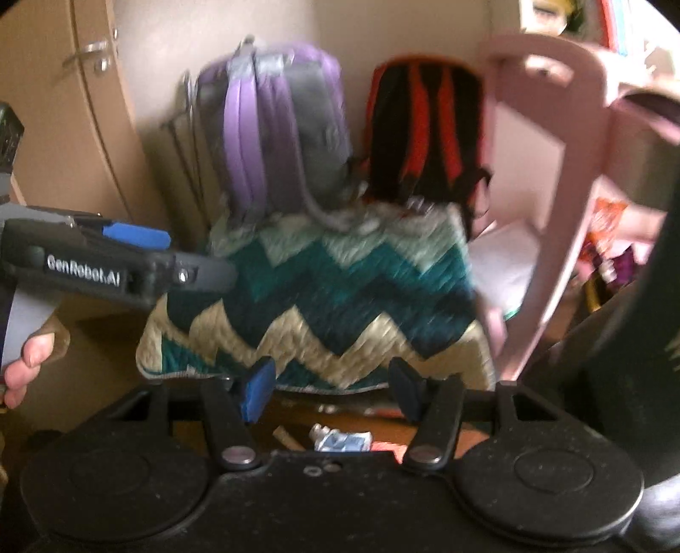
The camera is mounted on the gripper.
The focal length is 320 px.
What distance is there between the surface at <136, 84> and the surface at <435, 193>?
I'd say 36.9 inches.
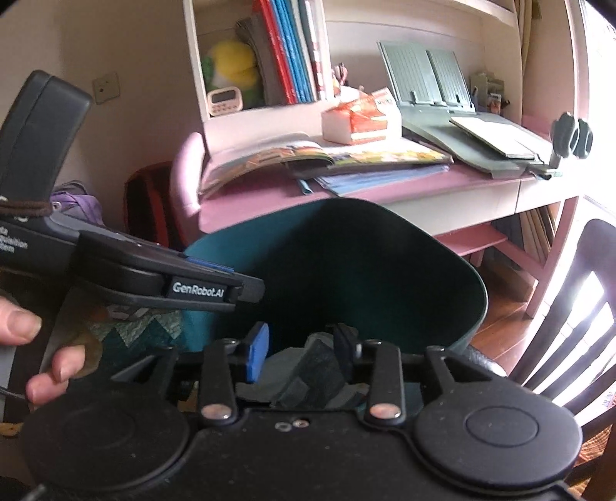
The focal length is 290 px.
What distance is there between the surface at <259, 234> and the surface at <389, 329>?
I'd say 7.8 inches.
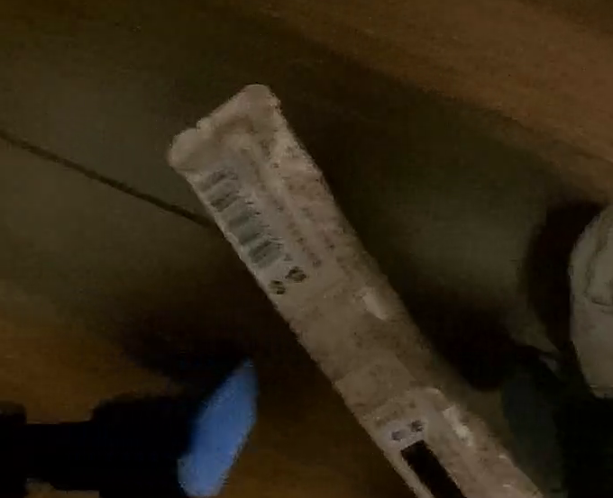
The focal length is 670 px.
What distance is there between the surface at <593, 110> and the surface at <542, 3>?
I'd say 1.1 inches.
